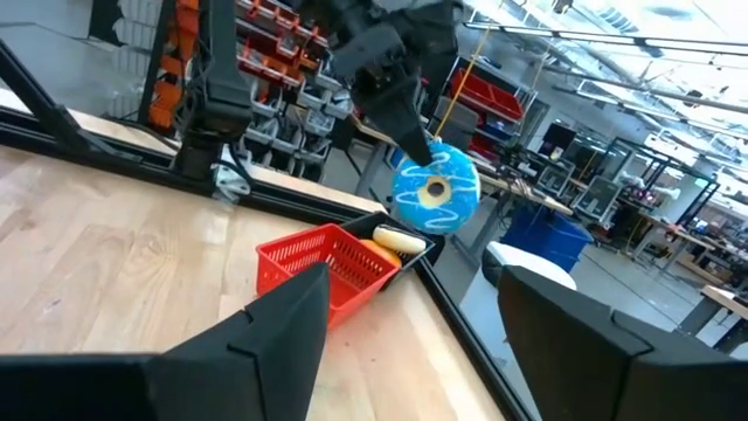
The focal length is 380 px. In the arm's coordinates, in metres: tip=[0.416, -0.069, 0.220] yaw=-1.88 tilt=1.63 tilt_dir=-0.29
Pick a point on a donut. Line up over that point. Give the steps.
Donut: at (435, 191)
Spot straight below the gripper: below the picture
Gap right in the picture: about 0.054 m
Gap up in the picture: about 0.240 m
Picture right, in the arm's axes = (cos(yaw), sin(yaw)) = (cos(-1.88), sin(-1.88)) = (-0.304, -0.953)
Picture up, in the arm's axes = (-sin(yaw), cos(yaw)) = (0.953, -0.304)
Move = gap right * picture right + gap up * picture up = 0.054 * (-0.304, -0.953) + 0.240 * (0.953, -0.304) = (0.212, -0.124) m
New position = tip + move = (0.416, -0.069) + (0.212, -0.124) = (0.628, -0.193) m
Distance to move = sqrt(0.212^2 + (-0.124)^2) = 0.246 m
Lined up before the move (within 0.02 m)? 0.246 >= 0.02, so no
